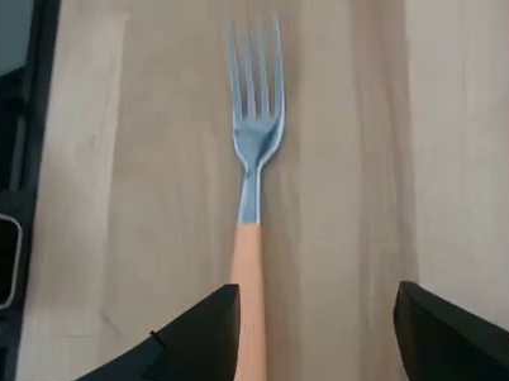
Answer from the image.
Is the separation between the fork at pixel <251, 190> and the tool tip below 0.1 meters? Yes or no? Yes.
